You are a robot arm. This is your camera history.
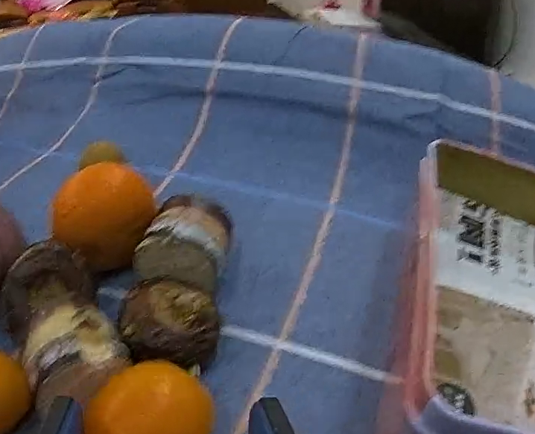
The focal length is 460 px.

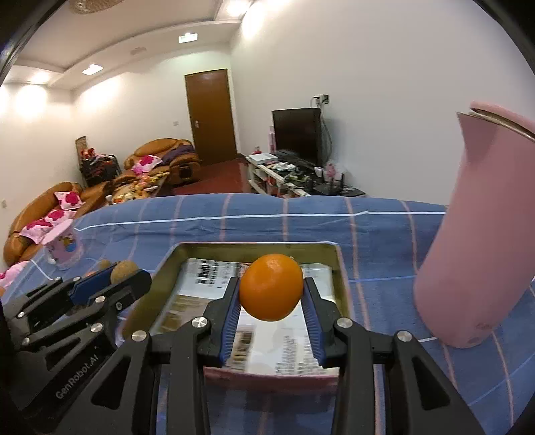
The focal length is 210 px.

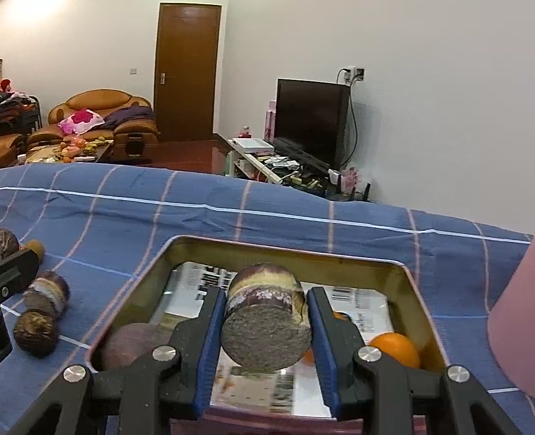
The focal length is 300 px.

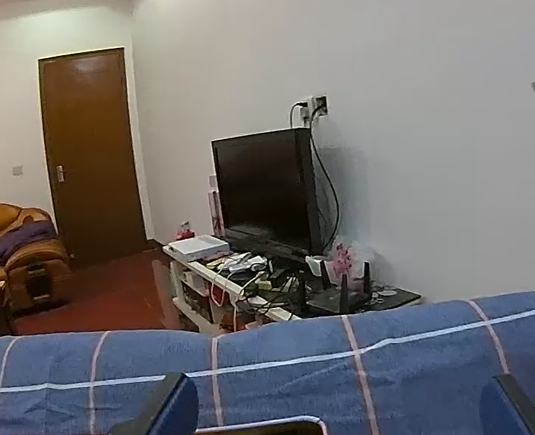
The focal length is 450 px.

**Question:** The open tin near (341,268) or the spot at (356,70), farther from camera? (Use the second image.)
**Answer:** the spot at (356,70)

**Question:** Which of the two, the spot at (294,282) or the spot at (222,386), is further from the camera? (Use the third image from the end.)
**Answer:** the spot at (222,386)

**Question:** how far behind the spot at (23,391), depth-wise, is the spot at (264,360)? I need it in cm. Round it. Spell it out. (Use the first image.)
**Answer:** four centimetres

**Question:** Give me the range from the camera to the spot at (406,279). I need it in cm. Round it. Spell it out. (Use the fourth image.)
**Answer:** one hundred thirty-eight centimetres

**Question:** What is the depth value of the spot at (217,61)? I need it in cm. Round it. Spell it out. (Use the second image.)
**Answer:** three hundred twelve centimetres

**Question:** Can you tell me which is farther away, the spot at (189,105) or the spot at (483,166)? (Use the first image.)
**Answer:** the spot at (189,105)

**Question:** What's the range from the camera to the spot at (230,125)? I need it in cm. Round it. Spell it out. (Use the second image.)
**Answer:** three hundred ninety-four centimetres

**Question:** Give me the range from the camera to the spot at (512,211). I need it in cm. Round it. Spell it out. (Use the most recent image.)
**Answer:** ninety-nine centimetres

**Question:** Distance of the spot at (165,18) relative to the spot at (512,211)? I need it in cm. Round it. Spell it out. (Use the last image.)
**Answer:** three hundred two centimetres

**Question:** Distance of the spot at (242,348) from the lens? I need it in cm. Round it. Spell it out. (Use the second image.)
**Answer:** seventeen centimetres

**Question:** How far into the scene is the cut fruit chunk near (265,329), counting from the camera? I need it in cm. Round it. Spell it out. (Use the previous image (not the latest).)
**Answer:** ten centimetres

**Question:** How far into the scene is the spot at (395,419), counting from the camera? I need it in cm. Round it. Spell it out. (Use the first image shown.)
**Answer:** twelve centimetres

